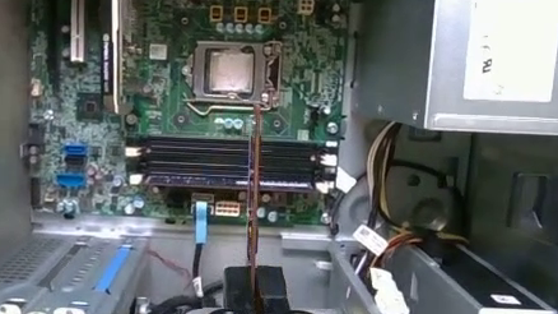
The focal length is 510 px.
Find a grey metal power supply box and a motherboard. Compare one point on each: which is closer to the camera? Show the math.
Grey metal power supply box: pixel (480, 31), depth: about 24.2 cm
Motherboard: pixel (175, 29), depth: about 38.6 cm
Comparison: 24.2 < 38.6
Answer: grey metal power supply box
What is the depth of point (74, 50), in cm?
37.5
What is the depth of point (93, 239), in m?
0.41
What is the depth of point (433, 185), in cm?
40.7
